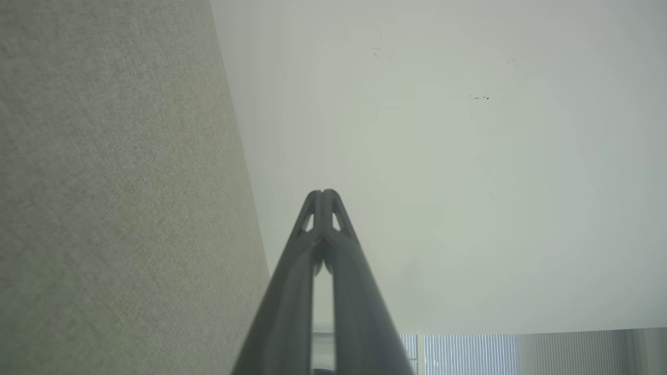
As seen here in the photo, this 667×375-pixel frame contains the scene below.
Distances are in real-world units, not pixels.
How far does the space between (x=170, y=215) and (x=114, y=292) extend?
0.068 m

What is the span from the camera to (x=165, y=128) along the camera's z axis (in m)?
0.204

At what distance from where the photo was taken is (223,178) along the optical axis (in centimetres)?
30.3

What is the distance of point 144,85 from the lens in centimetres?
17.9

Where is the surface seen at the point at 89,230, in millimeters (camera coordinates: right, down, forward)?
(-141, 30, 143)

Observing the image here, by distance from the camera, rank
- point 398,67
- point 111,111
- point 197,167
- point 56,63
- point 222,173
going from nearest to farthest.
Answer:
point 56,63 → point 111,111 → point 197,167 → point 222,173 → point 398,67

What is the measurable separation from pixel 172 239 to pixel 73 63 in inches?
5.57

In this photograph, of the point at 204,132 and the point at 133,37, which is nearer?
the point at 133,37

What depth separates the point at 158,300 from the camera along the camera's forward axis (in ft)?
0.652

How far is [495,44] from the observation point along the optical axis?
17.29 inches

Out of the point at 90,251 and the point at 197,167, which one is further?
the point at 197,167

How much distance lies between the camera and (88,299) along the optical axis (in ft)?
0.468

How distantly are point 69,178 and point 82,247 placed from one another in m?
0.040

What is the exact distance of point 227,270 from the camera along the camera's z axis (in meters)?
0.318

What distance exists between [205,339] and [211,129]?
8.86 inches

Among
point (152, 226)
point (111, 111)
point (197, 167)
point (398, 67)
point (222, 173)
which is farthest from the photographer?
point (398, 67)

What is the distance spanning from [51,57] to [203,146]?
14.5 cm

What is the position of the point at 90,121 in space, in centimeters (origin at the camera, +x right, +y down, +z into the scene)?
(-13.9, -3.3, 14.1)

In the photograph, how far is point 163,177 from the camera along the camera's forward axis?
20.1 cm

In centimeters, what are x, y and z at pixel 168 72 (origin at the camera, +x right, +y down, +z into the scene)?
(-13.4, -8.8, 20.5)

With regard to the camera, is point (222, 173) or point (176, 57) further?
point (222, 173)

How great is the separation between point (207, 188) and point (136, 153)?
0.314 feet

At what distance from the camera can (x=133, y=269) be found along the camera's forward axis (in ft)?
0.571
